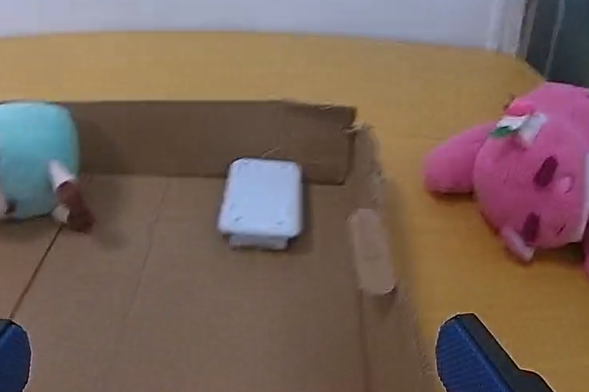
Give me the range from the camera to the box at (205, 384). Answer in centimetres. 29.2 cm.
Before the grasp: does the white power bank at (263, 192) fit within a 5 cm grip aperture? No.
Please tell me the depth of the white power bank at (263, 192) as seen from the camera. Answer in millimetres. 419 mm.
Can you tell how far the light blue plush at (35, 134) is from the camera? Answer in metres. 0.381 m.
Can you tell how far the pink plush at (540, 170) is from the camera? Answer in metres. 0.347 m.
